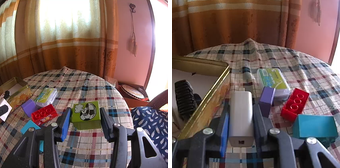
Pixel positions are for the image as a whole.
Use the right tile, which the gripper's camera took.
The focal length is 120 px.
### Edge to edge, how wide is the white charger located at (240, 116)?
1.9 centimeters

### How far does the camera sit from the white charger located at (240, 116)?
10.0 centimeters

